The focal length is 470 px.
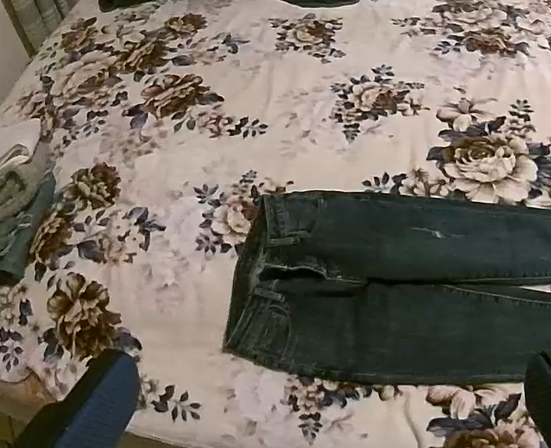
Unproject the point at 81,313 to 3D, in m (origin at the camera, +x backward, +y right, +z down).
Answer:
(-0.748, -0.339, 0.154)

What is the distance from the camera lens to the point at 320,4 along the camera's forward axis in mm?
1131

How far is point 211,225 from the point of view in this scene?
0.803 m

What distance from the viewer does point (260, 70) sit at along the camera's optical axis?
39.69 inches

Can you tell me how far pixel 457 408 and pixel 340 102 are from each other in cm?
62.2

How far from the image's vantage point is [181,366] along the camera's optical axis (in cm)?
67.5

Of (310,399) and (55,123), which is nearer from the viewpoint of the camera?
(310,399)

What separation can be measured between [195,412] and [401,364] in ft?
1.003

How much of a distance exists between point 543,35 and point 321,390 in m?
0.980

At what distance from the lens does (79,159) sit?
3.077ft

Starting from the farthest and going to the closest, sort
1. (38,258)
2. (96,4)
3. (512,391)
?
(96,4) > (38,258) > (512,391)

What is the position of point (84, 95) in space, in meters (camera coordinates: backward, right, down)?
(-1.059, -0.482, -0.311)

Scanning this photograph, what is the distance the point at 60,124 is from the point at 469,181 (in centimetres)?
91.0

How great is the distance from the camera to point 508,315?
61.8 cm

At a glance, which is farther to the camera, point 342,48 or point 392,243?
point 342,48

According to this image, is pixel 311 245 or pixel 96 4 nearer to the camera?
pixel 311 245

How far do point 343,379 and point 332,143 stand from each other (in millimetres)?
439

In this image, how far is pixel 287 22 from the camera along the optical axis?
43.34 inches

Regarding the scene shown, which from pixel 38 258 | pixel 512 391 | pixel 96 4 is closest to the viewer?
pixel 512 391

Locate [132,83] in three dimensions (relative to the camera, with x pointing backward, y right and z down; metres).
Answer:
(-1.051, -0.350, -0.333)

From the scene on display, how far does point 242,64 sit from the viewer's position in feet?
3.379

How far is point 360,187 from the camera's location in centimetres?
79.4

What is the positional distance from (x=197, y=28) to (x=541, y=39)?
2.912 feet
